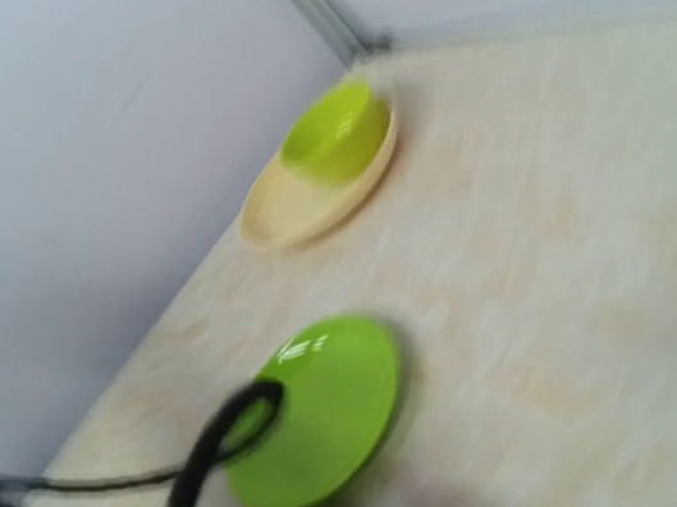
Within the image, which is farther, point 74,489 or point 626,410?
point 74,489

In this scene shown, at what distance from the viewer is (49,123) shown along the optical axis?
688 millimetres

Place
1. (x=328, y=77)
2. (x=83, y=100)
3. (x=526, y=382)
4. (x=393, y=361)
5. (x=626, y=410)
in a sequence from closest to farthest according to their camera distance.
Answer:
(x=626, y=410), (x=526, y=382), (x=393, y=361), (x=83, y=100), (x=328, y=77)

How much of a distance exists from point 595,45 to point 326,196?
0.956 feet

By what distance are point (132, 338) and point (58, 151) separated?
23.8 centimetres

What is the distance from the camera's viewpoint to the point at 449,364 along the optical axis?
1.346 ft

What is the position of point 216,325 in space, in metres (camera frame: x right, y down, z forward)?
(-0.121, 0.072, 0.641)

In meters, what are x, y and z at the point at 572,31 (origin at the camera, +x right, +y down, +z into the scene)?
(0.212, -0.202, 0.556)

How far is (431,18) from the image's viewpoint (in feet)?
2.393

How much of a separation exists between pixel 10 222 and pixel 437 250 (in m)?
0.475

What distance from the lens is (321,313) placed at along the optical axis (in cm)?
53.9

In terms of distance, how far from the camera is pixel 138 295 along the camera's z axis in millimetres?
770

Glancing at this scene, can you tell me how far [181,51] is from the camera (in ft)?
2.499

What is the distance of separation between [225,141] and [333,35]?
0.209 meters

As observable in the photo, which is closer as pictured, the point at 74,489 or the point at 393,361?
the point at 393,361

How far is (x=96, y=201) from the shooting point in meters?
0.728

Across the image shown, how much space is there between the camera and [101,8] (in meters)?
0.703
